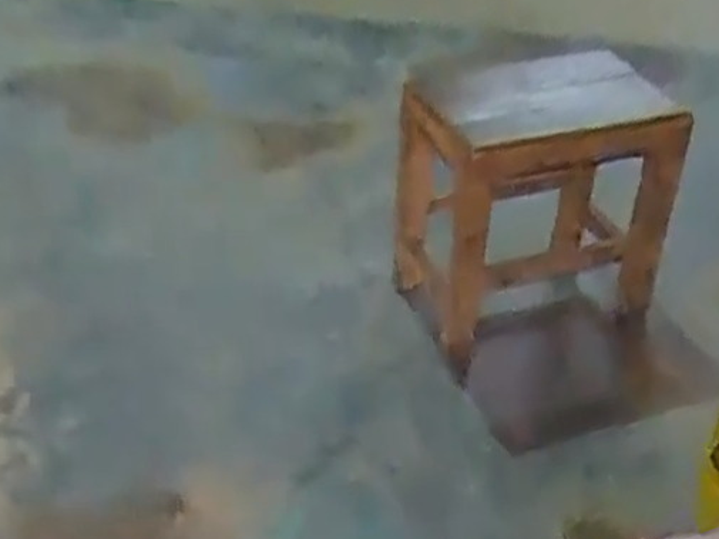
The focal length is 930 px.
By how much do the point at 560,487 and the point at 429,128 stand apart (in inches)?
17.29

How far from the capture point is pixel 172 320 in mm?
1176

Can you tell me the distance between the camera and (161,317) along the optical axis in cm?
117.1

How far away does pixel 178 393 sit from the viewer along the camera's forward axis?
104.2 centimetres

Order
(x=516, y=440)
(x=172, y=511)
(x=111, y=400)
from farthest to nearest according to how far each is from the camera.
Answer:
(x=516, y=440) > (x=111, y=400) > (x=172, y=511)

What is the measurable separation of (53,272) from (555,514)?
700 mm

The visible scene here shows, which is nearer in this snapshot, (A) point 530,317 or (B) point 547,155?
(B) point 547,155

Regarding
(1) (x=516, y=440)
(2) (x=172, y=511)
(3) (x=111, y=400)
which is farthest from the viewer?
(1) (x=516, y=440)

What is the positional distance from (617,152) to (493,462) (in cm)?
35.3

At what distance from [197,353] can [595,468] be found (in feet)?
1.678

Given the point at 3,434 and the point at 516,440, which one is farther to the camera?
the point at 516,440

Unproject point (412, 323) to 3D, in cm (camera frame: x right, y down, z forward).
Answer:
(6.4, 6.6, 112.7)

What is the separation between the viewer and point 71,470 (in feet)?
3.065

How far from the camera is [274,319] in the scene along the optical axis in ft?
3.964

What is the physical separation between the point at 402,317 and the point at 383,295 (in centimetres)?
9.7

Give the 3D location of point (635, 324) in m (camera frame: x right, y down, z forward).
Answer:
(0.354, 0.071, 1.188)

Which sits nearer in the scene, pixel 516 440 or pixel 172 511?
pixel 172 511

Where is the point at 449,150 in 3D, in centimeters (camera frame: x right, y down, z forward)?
(11.3, -15.1, 117.1)

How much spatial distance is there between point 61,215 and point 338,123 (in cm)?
55.5

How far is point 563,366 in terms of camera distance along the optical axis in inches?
45.82

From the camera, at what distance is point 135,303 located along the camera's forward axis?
3.925 ft

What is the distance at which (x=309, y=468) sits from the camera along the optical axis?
3.145 feet

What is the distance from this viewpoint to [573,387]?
1.166 metres
